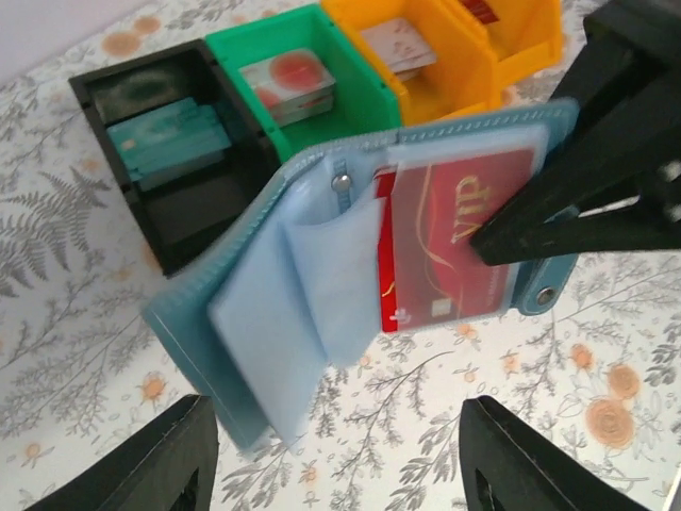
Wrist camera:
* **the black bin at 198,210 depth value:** 42cm
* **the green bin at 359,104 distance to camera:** 45cm
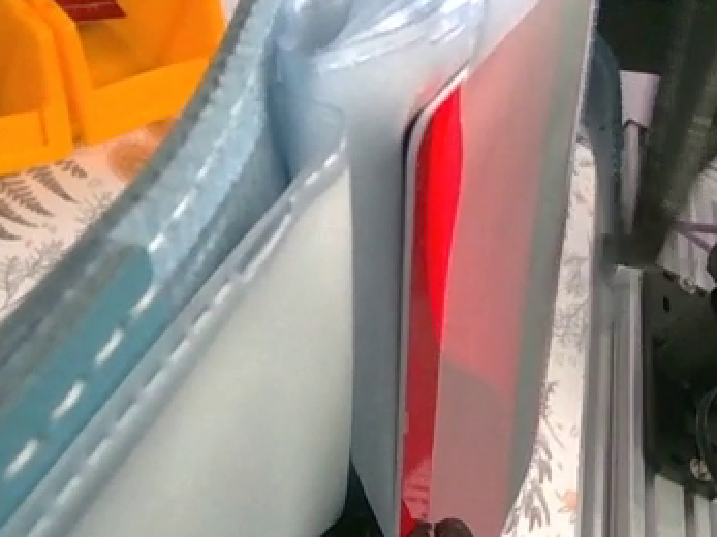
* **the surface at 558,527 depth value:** 51cm
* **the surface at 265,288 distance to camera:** 7cm
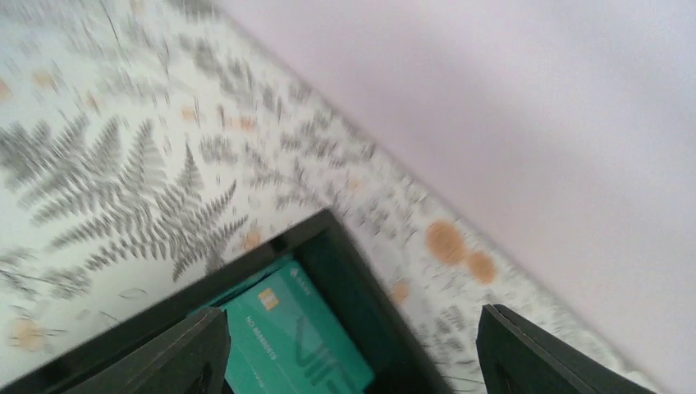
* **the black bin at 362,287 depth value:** 18cm
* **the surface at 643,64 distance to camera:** 18cm
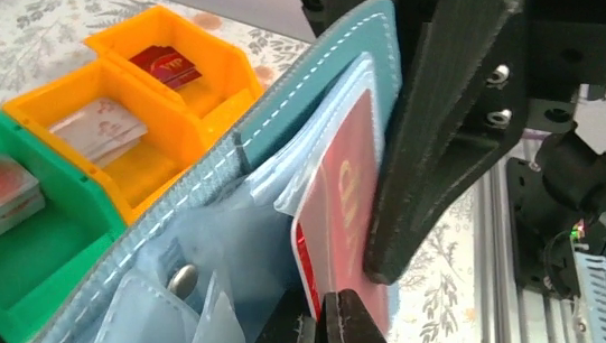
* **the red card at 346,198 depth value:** 11cm
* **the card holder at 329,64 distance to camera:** 10cm
